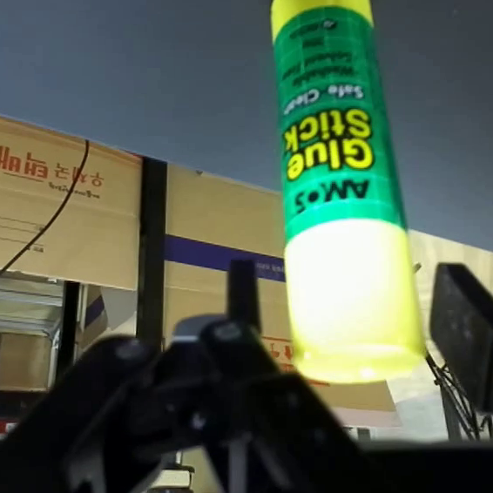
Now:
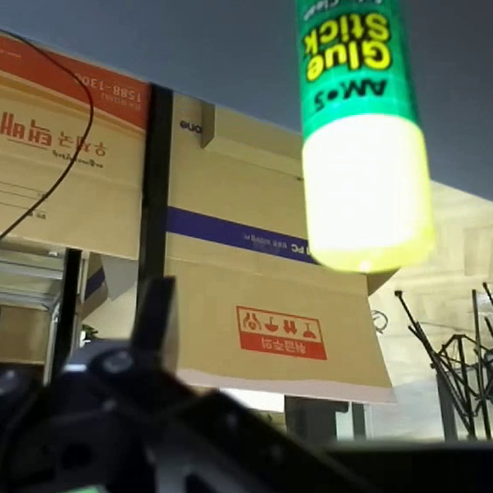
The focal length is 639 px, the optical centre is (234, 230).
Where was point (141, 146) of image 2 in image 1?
[138, 175]
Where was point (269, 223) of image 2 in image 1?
[266, 247]
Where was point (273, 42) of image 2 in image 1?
[263, 118]
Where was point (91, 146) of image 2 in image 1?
[87, 177]
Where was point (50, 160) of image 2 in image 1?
[46, 193]
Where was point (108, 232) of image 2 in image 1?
[106, 263]
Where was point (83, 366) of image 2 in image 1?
on the gripper
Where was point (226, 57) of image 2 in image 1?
[217, 132]
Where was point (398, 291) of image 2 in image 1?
hidden
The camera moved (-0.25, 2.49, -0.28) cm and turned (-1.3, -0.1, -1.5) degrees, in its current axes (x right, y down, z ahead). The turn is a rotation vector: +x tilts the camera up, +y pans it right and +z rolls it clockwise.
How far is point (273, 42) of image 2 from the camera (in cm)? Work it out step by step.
Match in image 1: (263, 118)
Lens distortion: small
Without the rotation = (263, 118) rotated by (1.3, 0.1, 1.5) degrees = (267, 104)
Parallax in y = 104 - 42 = 62 px
Pixels from centre = 104 - 230 = -126 px
Depth = (focal length · move down - pixels from centre · move ahead) / parallax = (639 · 2.49 - (-126) · (-0.28)) / 62 = (1591.11 - 35.28) / 62 = 1555.83 / 62 = 25.1 cm
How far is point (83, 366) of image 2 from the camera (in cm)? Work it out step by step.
Match in image 1: it moves with the camera, so can't triangulate
Estimated depth ≈ 11.6 cm
